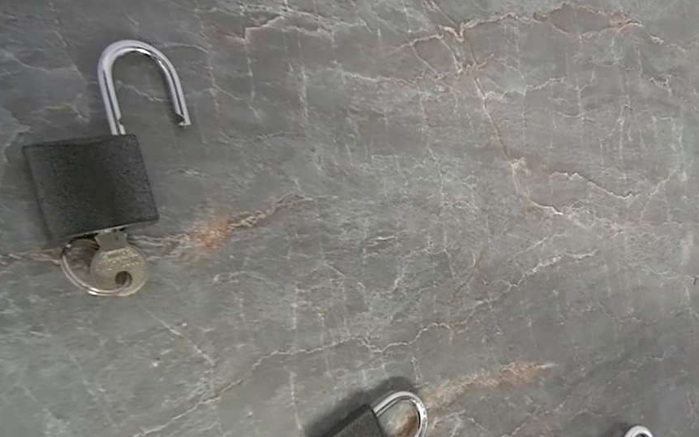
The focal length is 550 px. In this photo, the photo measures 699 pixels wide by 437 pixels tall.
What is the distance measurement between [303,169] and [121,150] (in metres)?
0.067

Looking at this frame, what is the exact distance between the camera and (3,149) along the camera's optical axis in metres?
0.197

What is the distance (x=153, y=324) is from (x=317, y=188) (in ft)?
0.260

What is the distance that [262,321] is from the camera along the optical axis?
22.1 cm

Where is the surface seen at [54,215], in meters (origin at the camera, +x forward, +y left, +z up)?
(0.190, 0.089, -0.001)

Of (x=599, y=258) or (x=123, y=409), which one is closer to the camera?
(x=123, y=409)

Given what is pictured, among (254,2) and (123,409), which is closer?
(123,409)

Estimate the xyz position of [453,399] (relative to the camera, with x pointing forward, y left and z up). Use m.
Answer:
(0.251, -0.051, -0.081)

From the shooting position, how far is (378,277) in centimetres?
24.3

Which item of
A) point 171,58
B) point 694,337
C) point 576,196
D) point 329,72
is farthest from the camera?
point 694,337

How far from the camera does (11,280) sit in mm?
192

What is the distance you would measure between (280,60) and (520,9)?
0.142m

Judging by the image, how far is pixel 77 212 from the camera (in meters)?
0.192

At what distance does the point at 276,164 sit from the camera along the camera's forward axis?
0.759ft

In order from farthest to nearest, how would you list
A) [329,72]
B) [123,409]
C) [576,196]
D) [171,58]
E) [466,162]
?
[576,196] → [466,162] → [329,72] → [171,58] → [123,409]

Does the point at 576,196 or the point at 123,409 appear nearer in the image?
the point at 123,409

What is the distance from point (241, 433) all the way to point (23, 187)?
0.346 ft

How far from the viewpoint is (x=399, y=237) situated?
0.821ft

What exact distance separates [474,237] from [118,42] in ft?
0.534

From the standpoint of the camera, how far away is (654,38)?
0.347m

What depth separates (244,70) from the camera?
23.1 centimetres

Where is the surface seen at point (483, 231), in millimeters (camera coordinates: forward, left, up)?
(270, -69, -7)

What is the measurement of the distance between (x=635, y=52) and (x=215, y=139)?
0.268 m
